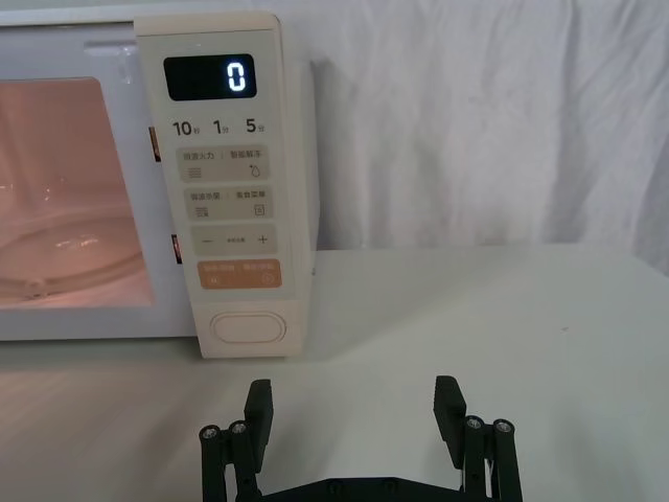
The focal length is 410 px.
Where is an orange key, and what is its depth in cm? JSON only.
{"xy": [240, 277], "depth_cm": 29.2}
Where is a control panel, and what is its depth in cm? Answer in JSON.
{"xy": [225, 179], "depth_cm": 26.2}
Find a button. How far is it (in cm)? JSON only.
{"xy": [248, 328], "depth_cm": 31.0}
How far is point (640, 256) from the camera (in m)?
0.618
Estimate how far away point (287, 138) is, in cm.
25.8
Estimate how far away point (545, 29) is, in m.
0.501
